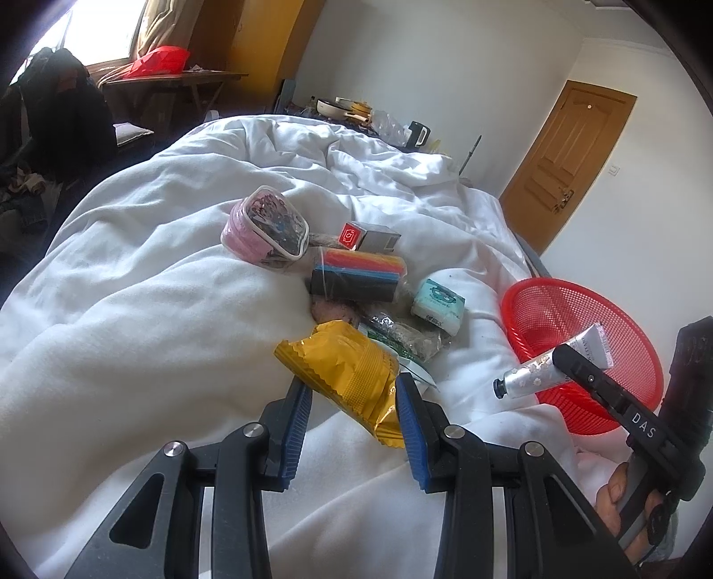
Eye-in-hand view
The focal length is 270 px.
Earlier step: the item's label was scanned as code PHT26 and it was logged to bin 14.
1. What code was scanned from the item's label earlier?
PHT26
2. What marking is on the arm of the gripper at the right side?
It has the letters DAS in white.
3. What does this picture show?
A gripper is over a bed with a white cover and a pile of small items, while another hand-held gripper holds a tube by a red basket.
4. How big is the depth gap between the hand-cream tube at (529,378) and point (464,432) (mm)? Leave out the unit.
102
